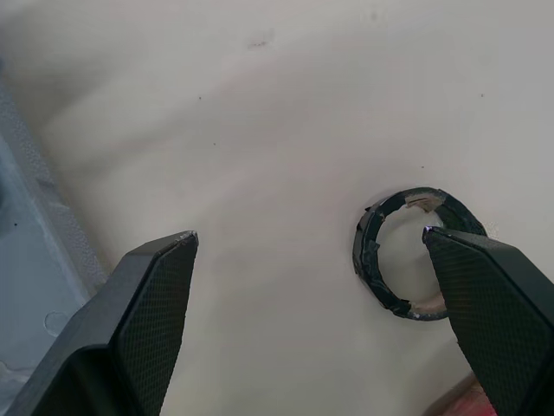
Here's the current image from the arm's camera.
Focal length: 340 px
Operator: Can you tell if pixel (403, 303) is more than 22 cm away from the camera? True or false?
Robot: False
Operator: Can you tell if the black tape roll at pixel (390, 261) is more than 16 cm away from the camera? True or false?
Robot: False
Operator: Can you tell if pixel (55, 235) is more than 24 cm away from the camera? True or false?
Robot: False
